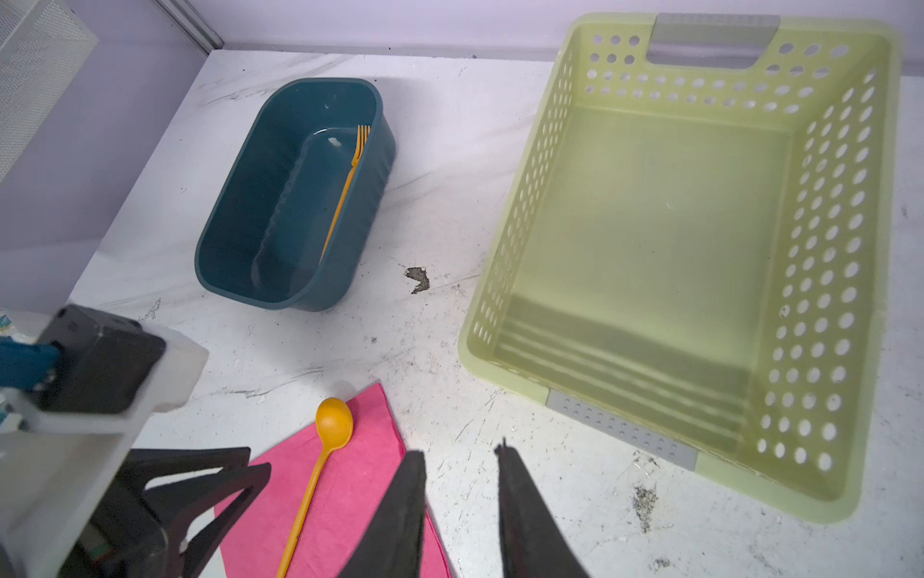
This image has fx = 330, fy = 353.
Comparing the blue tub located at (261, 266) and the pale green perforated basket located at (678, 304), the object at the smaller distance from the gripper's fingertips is the pale green perforated basket.
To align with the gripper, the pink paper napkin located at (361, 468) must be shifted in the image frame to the right.
